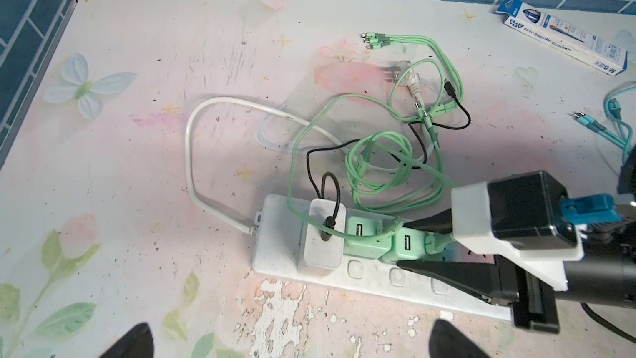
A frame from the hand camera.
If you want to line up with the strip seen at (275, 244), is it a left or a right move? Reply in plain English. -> Pretty sure it's left.
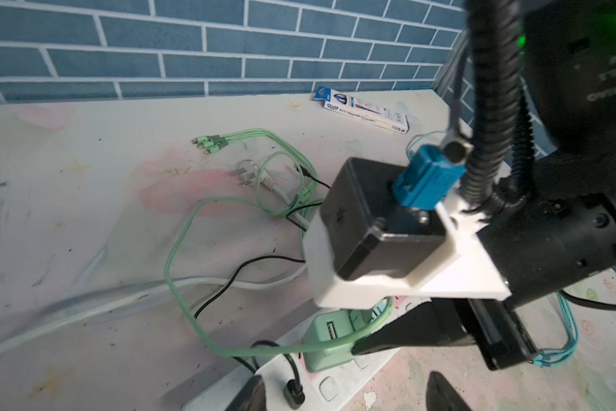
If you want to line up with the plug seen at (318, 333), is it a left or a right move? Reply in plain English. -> Pretty sure it's left.
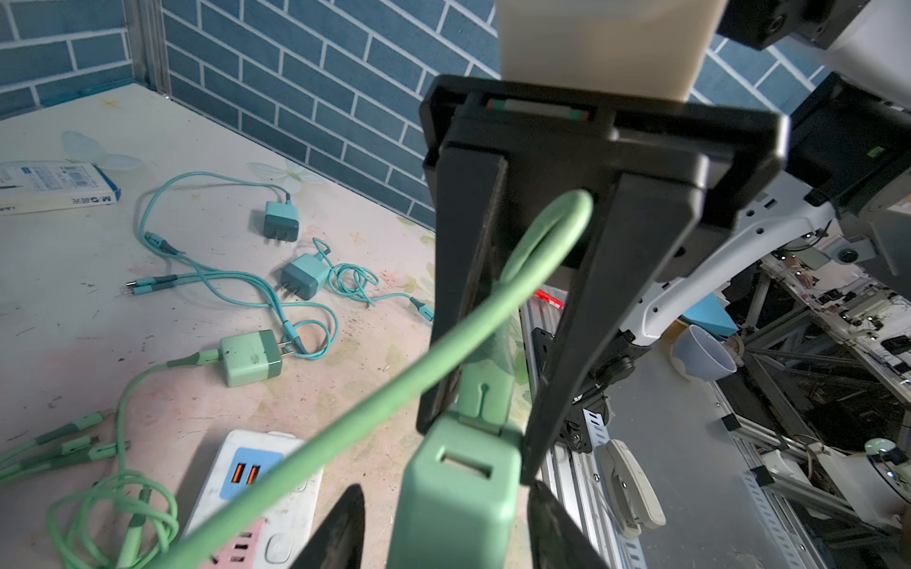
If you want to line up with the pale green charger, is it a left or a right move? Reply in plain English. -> Pretty sure it's left.
